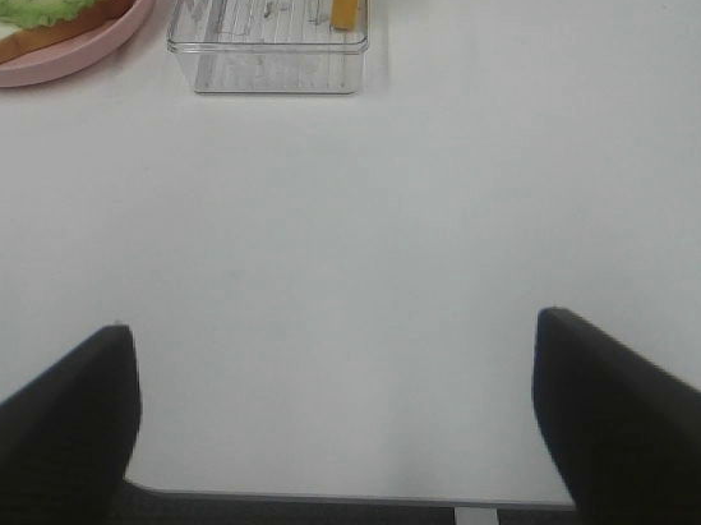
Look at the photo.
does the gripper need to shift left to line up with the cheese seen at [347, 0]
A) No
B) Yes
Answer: A)
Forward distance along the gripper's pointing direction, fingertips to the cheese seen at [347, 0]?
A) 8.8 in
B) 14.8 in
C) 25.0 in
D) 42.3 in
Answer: B)
